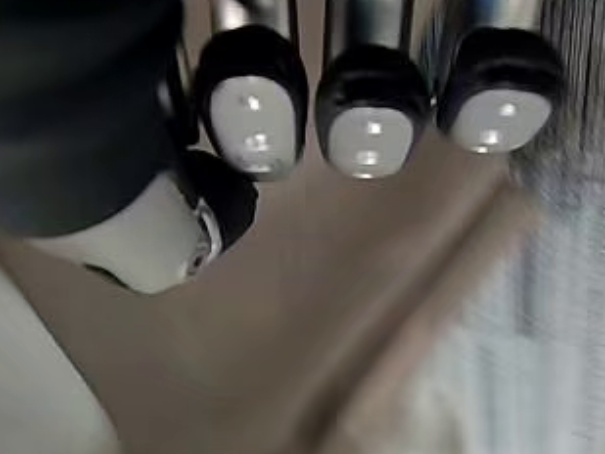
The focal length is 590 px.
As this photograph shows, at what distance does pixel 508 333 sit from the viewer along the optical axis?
75.1 cm

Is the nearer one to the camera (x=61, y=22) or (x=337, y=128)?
(x=61, y=22)

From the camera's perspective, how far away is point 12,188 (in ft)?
0.228

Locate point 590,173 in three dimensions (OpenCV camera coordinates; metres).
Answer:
(0.305, -0.057, 0.619)

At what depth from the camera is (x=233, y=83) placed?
8.7 centimetres

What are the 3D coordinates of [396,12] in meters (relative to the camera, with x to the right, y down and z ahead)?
(0.016, -0.035, 0.098)

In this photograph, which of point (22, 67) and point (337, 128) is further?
point (337, 128)

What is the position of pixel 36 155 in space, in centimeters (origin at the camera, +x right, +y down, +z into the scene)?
(-2.9, -0.8, 6.6)

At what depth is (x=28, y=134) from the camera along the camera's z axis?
6.3 centimetres

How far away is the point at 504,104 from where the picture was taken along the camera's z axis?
9.3 centimetres

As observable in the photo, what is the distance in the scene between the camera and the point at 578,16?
548 mm

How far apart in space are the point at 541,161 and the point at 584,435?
1.286 ft

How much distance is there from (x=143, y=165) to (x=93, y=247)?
0.016 m

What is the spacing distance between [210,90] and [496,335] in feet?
2.431

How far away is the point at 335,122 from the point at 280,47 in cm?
1.5

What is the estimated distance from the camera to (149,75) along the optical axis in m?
0.067

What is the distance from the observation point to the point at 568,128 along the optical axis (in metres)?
0.606

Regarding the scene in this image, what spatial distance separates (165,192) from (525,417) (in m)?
0.830

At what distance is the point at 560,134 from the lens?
2.006 ft
